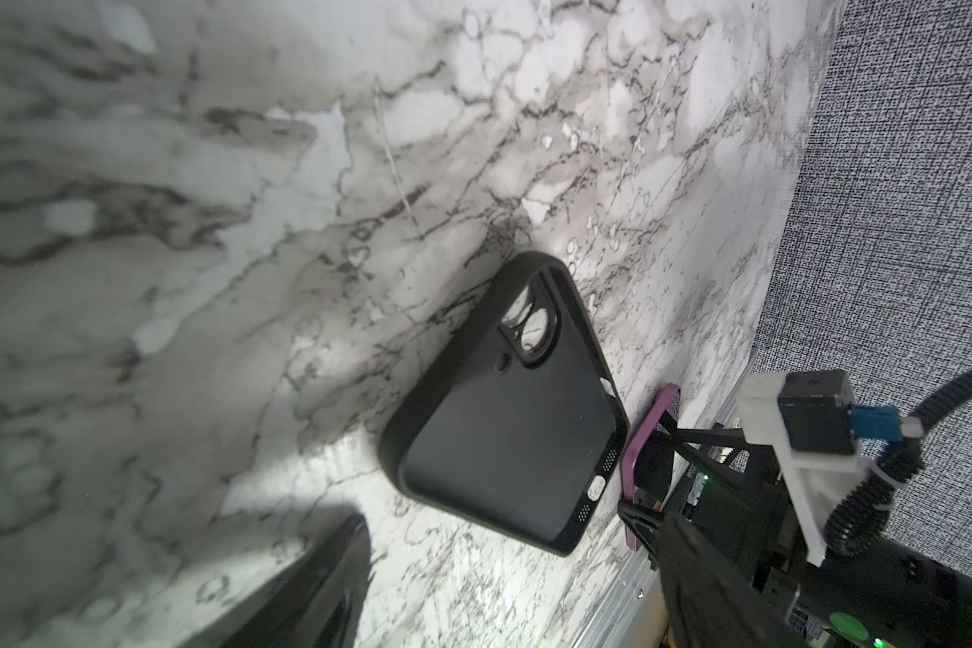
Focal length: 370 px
[request] How far does the TCP still need to travel forward to reach the level of the black phone case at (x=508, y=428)?
[reply] 4.0 centimetres.
[request] If I wanted my jaws lined up with the black phone case, how far would I slide sideways?
[reply] Right by 0.1 centimetres.
